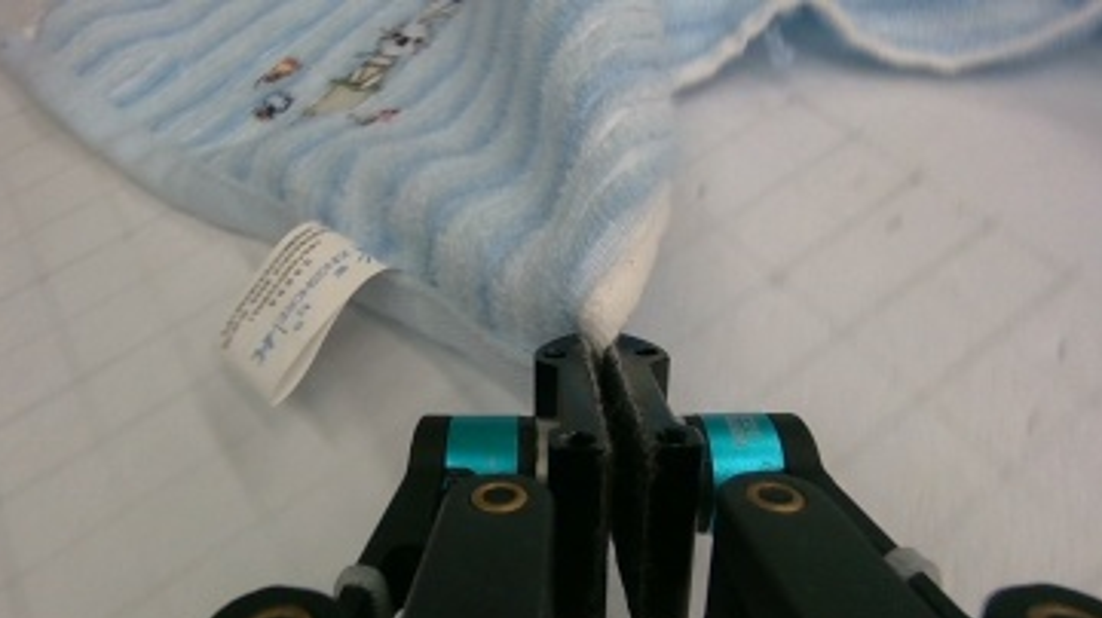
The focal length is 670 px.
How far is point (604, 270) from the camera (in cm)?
11.6
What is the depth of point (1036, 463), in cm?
12.2
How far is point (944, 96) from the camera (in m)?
0.173
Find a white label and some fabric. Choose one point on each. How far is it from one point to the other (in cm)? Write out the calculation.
White label: at (313, 273), depth ≈ 12.9 cm
Fabric: at (448, 126), depth ≈ 18.0 cm
Gap in the image plane ≈ 5.1 cm
Depth gap = 18.0 - 12.9 = 5.1 cm
Distance = √(gap in the image plane² + depth gap²) = √(5.1² + 5.1²) = 7.2 cm
